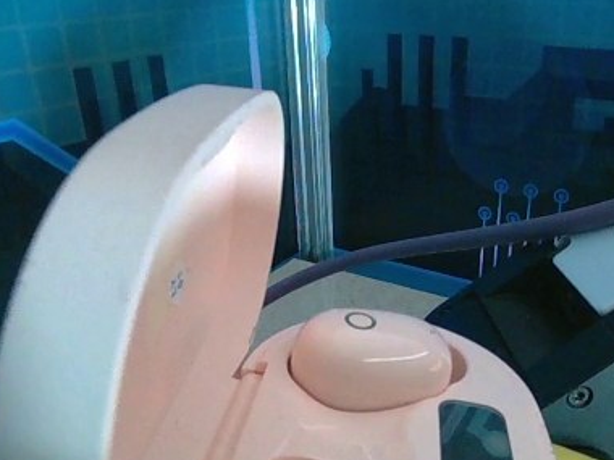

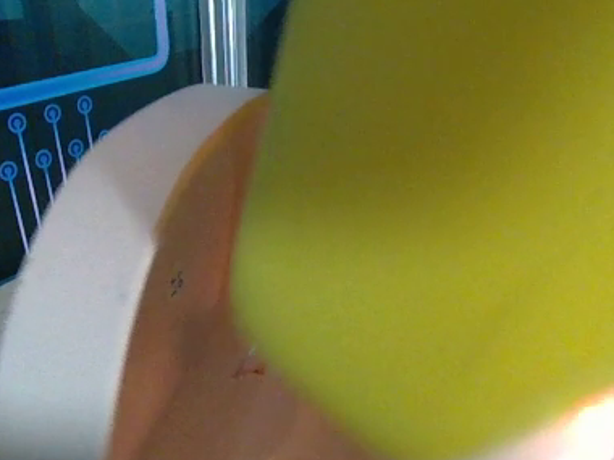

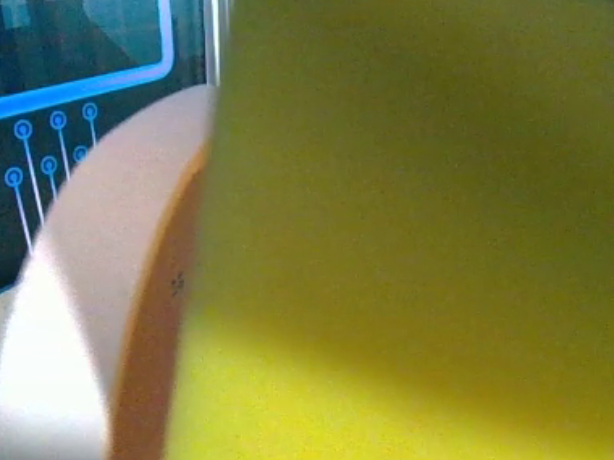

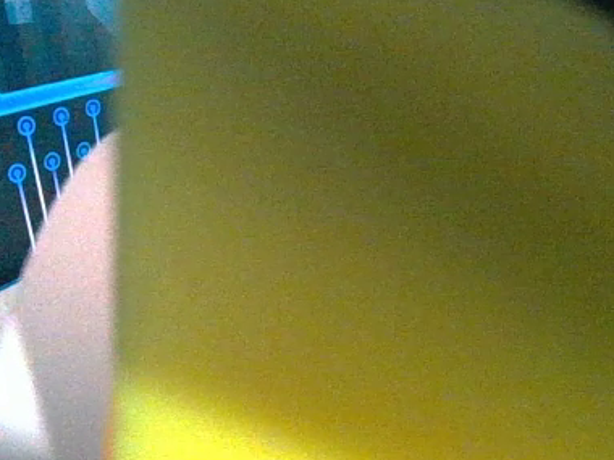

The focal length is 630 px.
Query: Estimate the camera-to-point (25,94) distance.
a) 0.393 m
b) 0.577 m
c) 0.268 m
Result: b)
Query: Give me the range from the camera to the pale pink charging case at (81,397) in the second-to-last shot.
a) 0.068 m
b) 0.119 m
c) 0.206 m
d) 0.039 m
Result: d)
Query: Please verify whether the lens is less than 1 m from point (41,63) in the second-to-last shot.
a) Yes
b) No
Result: a)
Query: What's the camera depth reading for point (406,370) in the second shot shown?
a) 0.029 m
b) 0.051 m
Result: a)
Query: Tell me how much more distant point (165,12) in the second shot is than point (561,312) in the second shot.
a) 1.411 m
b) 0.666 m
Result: b)
